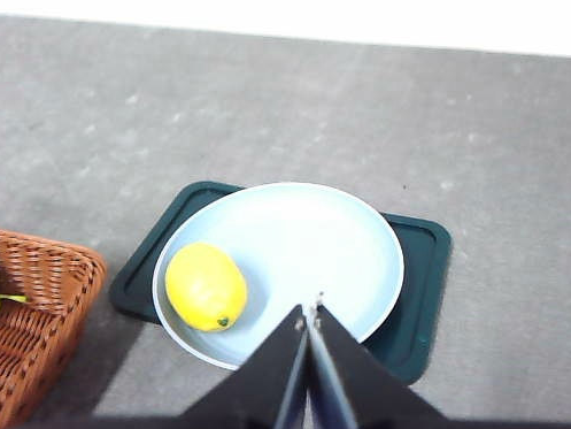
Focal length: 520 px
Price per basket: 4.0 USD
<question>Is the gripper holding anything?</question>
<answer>No, it's empty.</answer>
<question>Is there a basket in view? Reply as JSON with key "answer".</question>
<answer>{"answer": "yes"}</answer>
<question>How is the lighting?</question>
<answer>The scene is brightly lit, with some pale, washed-out areas.</answer>
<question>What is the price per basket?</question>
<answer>The price is 4.0 USD per basket.</answer>
<question>how far between the spot at column 187, row 96 and the plate at pixel column 313, row 237
[cm] Leave out the unit.</question>
<answer>32.1</answer>
